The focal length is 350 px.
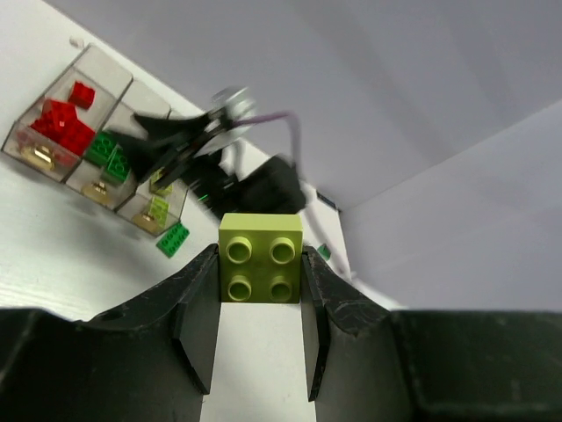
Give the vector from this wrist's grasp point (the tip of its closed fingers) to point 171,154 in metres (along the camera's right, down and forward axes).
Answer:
(-0.109, -0.083, 0.234)

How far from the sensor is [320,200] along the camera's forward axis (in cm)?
108.1

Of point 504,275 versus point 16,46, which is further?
point 504,275

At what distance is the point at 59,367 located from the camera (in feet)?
0.135

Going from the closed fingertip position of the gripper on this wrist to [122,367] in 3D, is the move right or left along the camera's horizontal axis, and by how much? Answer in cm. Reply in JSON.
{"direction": "left", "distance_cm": 1.9}

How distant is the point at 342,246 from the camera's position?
3.461 ft

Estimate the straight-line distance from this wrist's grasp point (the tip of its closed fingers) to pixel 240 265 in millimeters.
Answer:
19

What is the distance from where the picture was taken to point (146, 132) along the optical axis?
437mm

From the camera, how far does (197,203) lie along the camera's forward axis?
66.4 centimetres

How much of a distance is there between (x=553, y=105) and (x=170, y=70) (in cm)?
94.5

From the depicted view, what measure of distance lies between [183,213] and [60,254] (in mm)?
226

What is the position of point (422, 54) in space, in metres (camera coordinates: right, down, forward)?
(0.320, -0.343, 0.737)

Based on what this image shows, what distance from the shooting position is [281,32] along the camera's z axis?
2.222ft

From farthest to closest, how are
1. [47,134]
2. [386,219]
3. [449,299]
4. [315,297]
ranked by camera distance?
[386,219], [449,299], [47,134], [315,297]

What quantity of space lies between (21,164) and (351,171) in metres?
0.822

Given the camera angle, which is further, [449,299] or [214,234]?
[449,299]

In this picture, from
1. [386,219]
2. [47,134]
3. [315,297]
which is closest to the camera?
[315,297]

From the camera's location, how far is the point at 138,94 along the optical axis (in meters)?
0.612

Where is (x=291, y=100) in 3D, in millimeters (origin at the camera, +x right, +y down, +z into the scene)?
(39, -268, 812)

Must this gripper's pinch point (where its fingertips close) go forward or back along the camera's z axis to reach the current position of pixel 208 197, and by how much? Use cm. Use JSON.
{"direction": "forward", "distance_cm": 26.6}

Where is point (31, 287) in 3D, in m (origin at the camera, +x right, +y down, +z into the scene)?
(-0.283, 0.085, 0.397)

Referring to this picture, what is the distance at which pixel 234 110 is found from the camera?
0.350 m

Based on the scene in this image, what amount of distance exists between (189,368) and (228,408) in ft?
1.659

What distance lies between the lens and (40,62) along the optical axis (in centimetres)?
53.7

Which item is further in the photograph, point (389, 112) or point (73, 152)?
point (389, 112)

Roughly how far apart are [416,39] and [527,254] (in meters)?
0.545

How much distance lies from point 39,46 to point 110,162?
230 millimetres
